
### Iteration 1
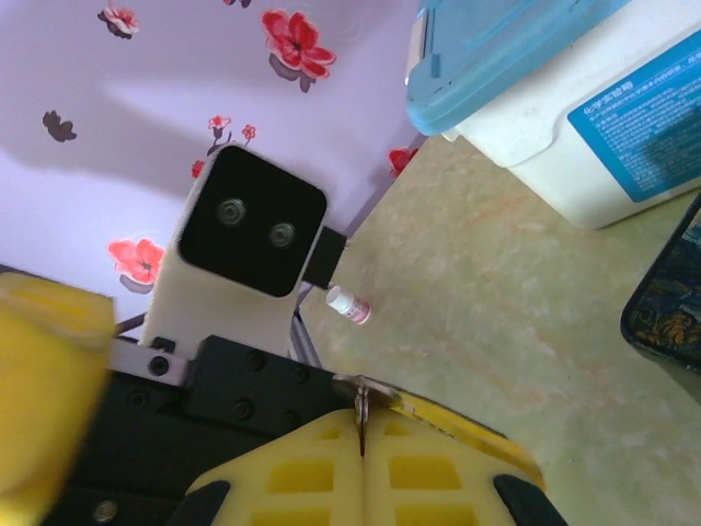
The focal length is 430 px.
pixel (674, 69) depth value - 224 millimeters

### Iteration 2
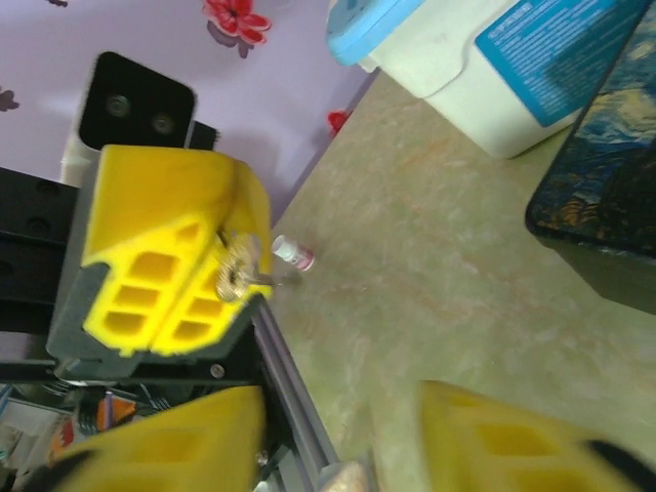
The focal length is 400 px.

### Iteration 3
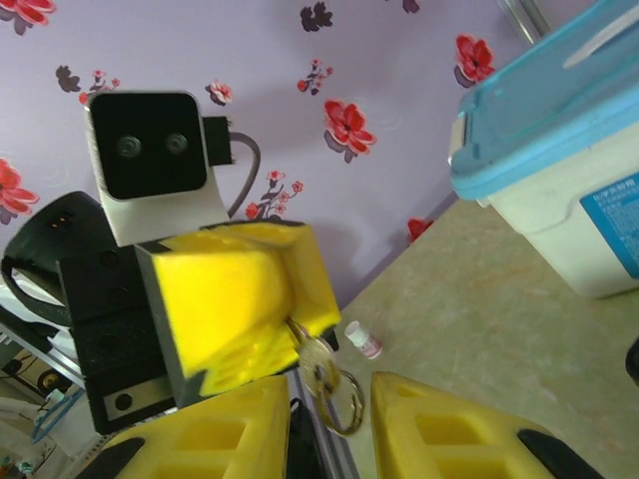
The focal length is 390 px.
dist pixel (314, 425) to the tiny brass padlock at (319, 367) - 459 millimeters
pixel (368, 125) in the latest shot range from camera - 723 millimeters
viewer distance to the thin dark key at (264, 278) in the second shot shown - 112 millimeters
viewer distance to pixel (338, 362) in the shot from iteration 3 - 585 millimeters
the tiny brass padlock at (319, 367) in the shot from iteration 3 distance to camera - 95 millimeters
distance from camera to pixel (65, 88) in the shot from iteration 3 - 614 millimeters
